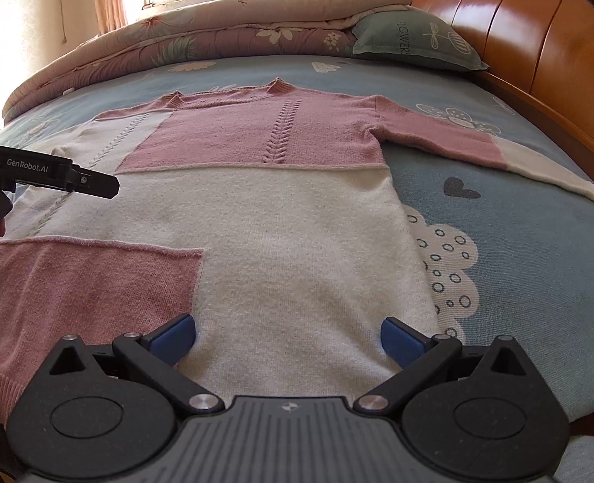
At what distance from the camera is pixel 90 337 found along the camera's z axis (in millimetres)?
133

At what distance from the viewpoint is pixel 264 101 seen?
1.272 feet

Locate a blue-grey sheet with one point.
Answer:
[512,226]

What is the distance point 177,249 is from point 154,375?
0.130 meters

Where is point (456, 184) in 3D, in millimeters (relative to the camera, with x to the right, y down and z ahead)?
(156, -57, 249)

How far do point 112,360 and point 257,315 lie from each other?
0.285 ft

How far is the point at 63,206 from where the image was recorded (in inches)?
8.56

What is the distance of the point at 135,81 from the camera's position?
2.055 ft

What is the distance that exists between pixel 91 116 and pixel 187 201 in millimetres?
448

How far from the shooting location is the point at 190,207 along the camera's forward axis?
0.700 feet

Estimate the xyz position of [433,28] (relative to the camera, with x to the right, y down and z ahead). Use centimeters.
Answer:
(42.6, -66.3, 63.5)

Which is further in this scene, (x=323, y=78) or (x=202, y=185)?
(x=323, y=78)

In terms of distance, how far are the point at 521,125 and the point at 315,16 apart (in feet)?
2.318

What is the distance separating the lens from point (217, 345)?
13.8 centimetres

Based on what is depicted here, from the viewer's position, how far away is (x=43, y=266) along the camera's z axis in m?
0.162

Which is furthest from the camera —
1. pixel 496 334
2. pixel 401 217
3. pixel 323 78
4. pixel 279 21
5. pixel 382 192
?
pixel 279 21

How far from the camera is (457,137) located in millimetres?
327

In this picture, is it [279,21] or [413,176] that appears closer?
[413,176]
